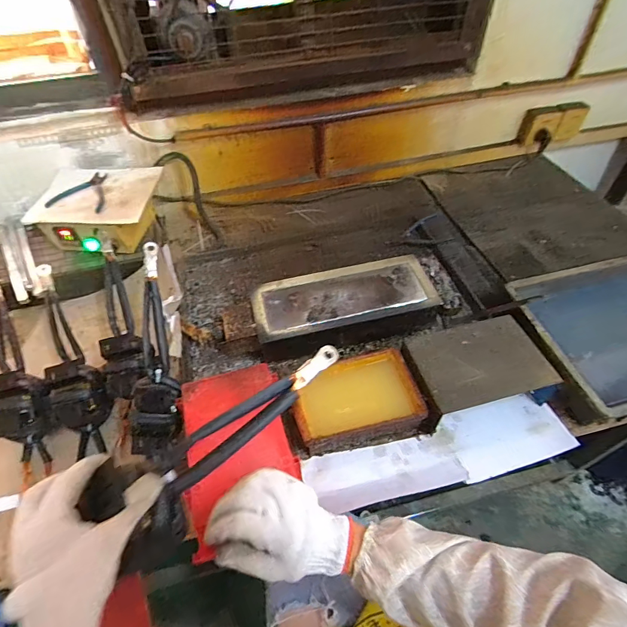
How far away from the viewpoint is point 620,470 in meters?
1.164

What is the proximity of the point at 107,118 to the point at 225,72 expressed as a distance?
0.920ft

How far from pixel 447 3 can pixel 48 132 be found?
0.924 metres

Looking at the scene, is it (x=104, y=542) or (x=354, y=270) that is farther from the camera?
(x=354, y=270)

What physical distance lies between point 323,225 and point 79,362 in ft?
2.079

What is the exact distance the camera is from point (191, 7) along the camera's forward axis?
0.822 metres

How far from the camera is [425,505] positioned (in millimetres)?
1097

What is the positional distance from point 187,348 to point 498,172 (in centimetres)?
107.4

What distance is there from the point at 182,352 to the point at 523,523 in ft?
3.687

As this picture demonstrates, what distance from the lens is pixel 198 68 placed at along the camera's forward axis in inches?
33.48

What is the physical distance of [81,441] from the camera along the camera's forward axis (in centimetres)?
65.5

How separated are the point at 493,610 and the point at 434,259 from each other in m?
0.574

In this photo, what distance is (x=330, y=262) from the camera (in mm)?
915

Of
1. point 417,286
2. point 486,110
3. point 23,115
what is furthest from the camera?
point 486,110

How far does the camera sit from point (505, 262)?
102.0 centimetres

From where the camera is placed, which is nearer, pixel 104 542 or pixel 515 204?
pixel 104 542

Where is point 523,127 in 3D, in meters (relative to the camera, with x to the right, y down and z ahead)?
(0.619, -0.547, 1.170)

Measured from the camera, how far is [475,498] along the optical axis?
3.749ft

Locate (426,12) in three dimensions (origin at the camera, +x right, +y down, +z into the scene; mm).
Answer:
(244, -650, 863)

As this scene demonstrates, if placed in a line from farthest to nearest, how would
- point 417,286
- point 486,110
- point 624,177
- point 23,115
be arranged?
point 624,177
point 486,110
point 23,115
point 417,286

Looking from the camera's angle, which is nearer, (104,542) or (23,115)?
(104,542)

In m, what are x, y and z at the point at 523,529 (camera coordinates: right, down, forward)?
(0.629, 0.647, 1.160)

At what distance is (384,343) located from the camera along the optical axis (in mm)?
751
